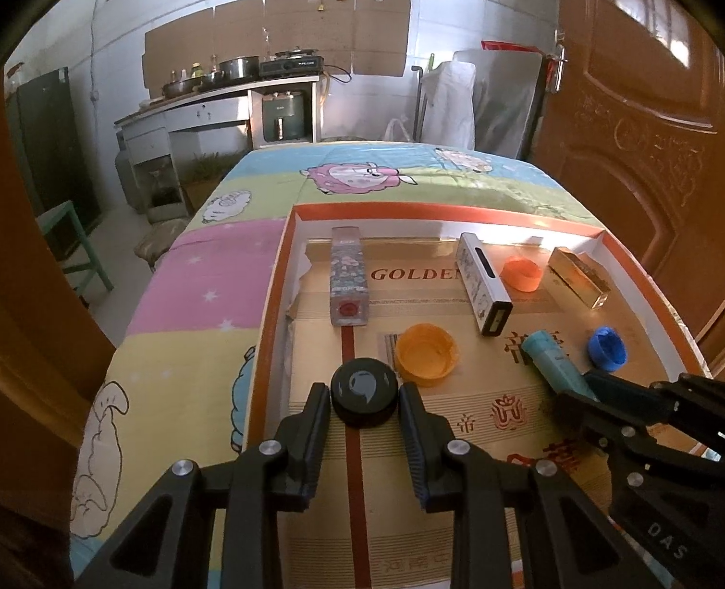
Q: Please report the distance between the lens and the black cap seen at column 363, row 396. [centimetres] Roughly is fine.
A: The camera is separated from the black cap seen at column 363, row 396 by 12 cm.
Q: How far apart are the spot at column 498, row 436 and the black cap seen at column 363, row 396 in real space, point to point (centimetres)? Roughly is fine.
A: The estimated distance from the black cap seen at column 363, row 396 to the spot at column 498, row 436 is 7 cm.
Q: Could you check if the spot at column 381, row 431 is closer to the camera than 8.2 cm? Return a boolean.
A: false
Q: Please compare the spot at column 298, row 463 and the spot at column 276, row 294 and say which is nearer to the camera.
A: From the camera's viewpoint, the closer of the spot at column 298, row 463 and the spot at column 276, row 294 is the spot at column 298, row 463.
